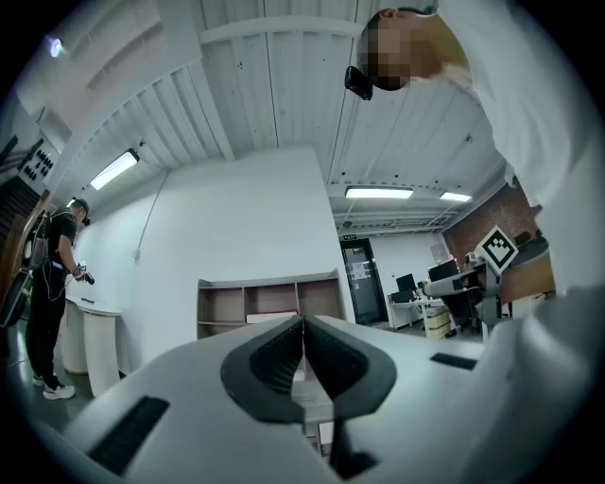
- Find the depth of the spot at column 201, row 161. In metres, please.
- 1.562 metres
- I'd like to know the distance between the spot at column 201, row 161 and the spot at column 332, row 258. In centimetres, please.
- 210.3 centimetres
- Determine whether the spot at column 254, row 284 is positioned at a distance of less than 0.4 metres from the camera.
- nope
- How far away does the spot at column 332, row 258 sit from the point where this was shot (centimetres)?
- 98.8 centimetres
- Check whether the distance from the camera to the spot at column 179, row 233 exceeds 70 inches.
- nope
